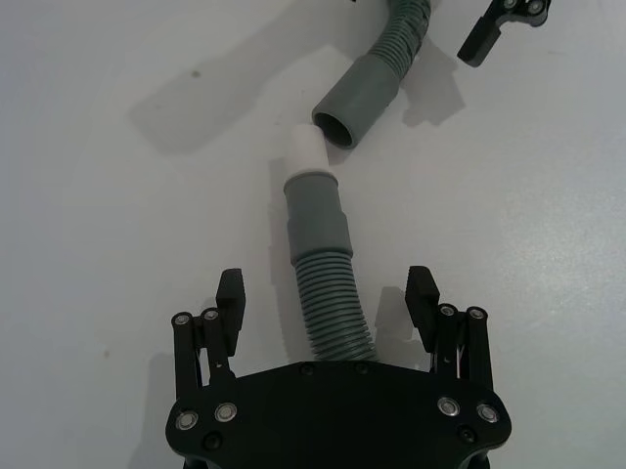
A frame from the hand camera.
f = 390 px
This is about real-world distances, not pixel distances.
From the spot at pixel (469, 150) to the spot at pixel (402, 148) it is 1.5 inches.
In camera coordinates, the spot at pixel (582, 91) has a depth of 9.6 inches.
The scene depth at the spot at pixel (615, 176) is 8.4 inches.
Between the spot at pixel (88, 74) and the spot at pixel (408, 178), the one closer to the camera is the spot at pixel (408, 178).
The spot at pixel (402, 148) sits 8.5 inches from the camera.
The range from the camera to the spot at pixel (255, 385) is 4.3 inches.
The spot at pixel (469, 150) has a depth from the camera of 8.5 inches.
